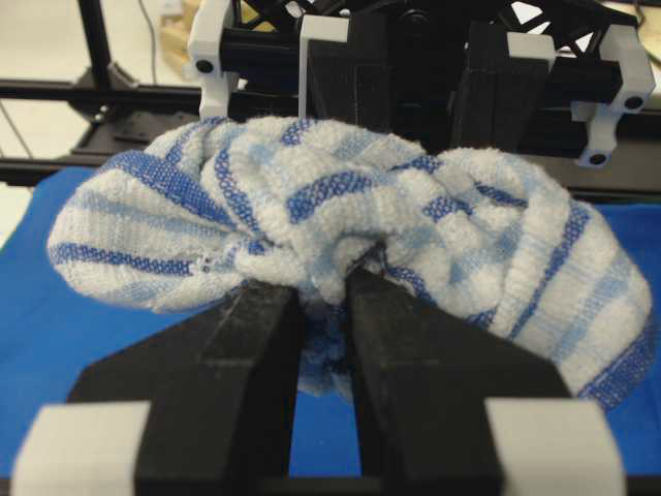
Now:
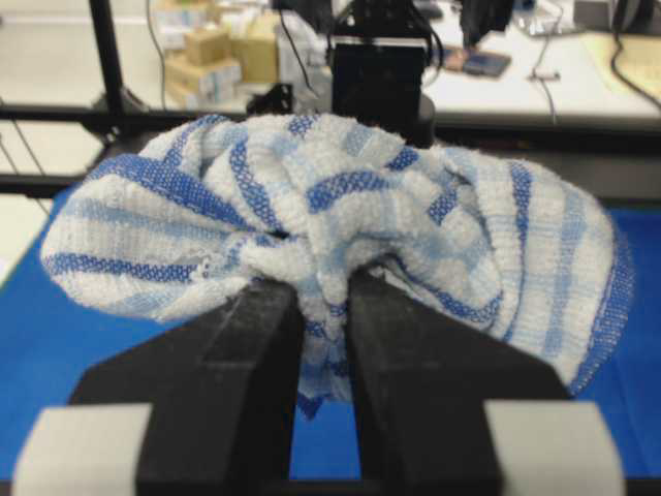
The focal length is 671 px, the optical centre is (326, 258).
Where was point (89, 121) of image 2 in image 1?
[75, 99]
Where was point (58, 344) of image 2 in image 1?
[34, 356]
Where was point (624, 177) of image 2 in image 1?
[650, 165]
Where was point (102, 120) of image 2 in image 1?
[89, 98]
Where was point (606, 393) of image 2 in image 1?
[637, 416]
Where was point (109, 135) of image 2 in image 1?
[98, 115]
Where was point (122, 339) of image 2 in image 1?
[104, 350]
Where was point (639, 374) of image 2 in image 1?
out of view
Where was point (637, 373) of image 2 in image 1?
out of view
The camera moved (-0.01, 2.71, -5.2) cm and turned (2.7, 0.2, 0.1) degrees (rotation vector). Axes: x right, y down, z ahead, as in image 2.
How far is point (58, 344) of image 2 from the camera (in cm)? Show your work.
In image 1: (34, 356)
Lens distortion: small
Without the rotation = (34, 356) rotated by (-2.7, -0.2, -0.1) degrees = (29, 389)
Parallax in y = 389 - 344 = 45 px
Pixels from centre = 389 - 258 = 131 px
Depth = (focal length * move down - pixels from centre * move ahead) / parallax = (671 * 2.71 - 131 * (-5.2)) / 45 = (1818.41 - (-681.2)) / 45 = 2499.61 / 45 = 55.5 cm
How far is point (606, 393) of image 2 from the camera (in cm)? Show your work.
In image 1: (637, 416)
Lens distortion: small
Without the rotation = (637, 416) rotated by (-2.7, -0.2, -0.1) degrees = (638, 449)
Parallax in y = 449 - 393 = 56 px
Pixels from centre = 449 - 258 = 191 px
Depth = (focal length * move down - pixels from centre * move ahead) / parallax = (671 * 2.71 - 191 * (-5.2)) / 56 = (1818.41 - (-993.2)) / 56 = 2811.61 / 56 = 50.2 cm
